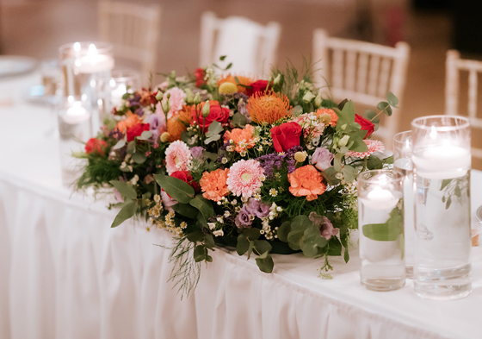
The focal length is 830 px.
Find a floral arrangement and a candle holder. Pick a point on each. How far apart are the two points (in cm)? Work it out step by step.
Floral arrangement: at (236, 165), depth: about 148.0 cm
Candle holder: at (442, 207), depth: about 133.8 cm
Offset in the image plane: about 34.3 cm
Depth offset = 148.0 - 133.8 = 14.2 cm
Total distance = sqrt(offset in the image plane^2 + depth offset^2) = sqrt(34.3^2 + 14.2^2) = 37.1 cm
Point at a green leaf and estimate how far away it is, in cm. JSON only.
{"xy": [176, 188], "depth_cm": 151.1}
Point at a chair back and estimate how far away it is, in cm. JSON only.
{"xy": [361, 73], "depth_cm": 270.6}
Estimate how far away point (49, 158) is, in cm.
213.9
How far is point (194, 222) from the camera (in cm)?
157.4
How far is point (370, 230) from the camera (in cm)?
136.7
